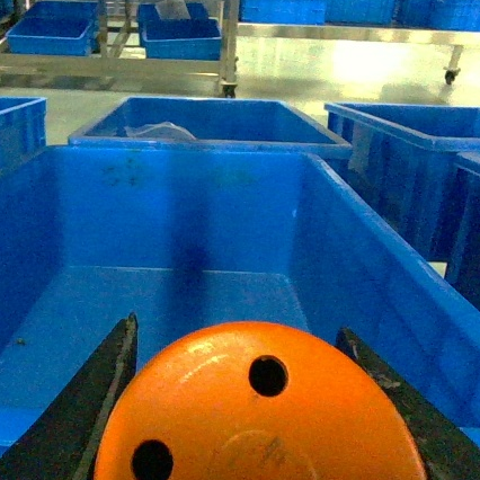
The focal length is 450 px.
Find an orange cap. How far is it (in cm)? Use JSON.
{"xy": [256, 417], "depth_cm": 6.1}
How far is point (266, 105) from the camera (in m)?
0.958
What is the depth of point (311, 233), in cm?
46.5
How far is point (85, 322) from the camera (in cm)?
47.2
